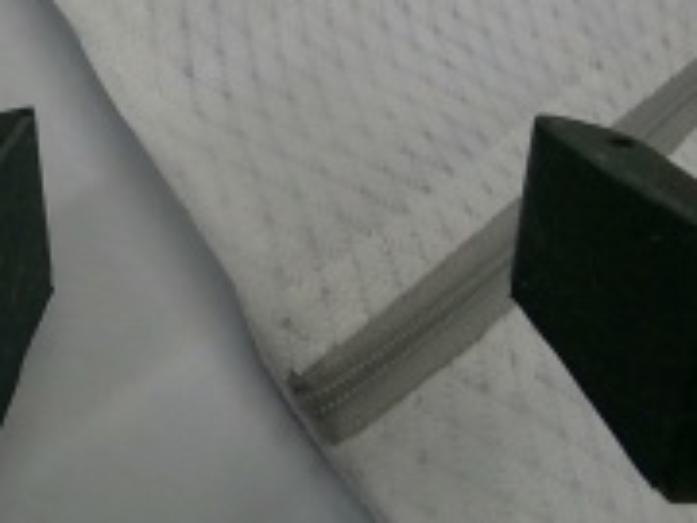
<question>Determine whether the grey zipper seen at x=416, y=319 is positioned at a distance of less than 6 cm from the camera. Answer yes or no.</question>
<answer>no</answer>
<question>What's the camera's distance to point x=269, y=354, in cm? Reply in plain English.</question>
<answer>Measured from the camera, point x=269, y=354 is 13.2 cm away.</answer>
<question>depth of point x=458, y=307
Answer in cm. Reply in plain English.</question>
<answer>From the lens, point x=458, y=307 is about 15.3 cm away.</answer>
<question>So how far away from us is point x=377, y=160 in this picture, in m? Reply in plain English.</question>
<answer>In this image, the depth of point x=377, y=160 is roughly 0.151 m.</answer>
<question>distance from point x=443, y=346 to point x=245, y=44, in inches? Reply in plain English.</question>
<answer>The direct distance between point x=443, y=346 and point x=245, y=44 works out to 2.4 in.</answer>
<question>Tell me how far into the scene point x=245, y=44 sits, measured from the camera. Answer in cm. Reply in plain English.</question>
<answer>Looking through the camera, point x=245, y=44 is about 14.4 cm away.</answer>
